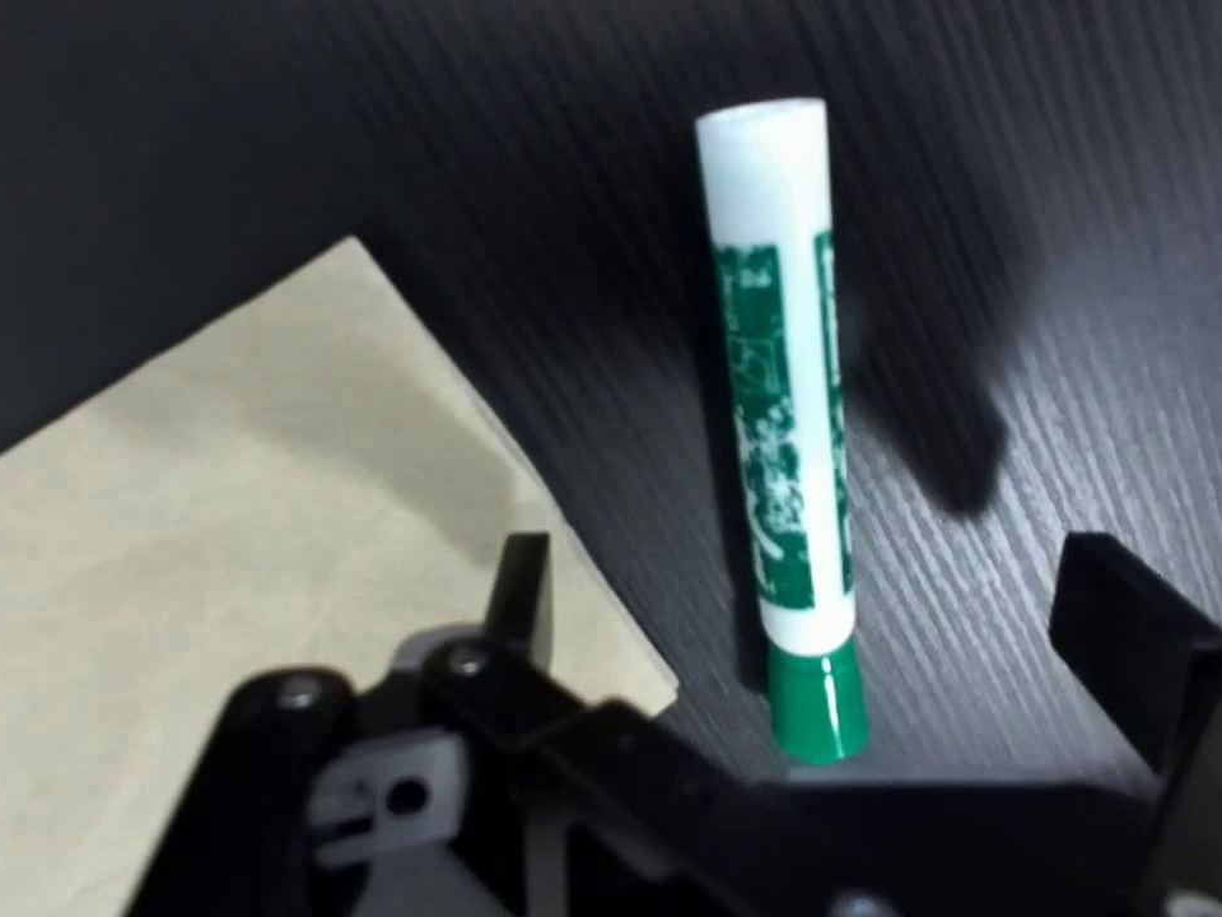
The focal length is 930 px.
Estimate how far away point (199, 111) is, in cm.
13.7
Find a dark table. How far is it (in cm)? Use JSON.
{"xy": [1152, 307], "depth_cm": 16.2}
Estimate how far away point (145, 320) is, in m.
0.148
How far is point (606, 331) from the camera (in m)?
0.155
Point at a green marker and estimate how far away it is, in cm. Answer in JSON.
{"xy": [784, 426], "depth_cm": 14.8}
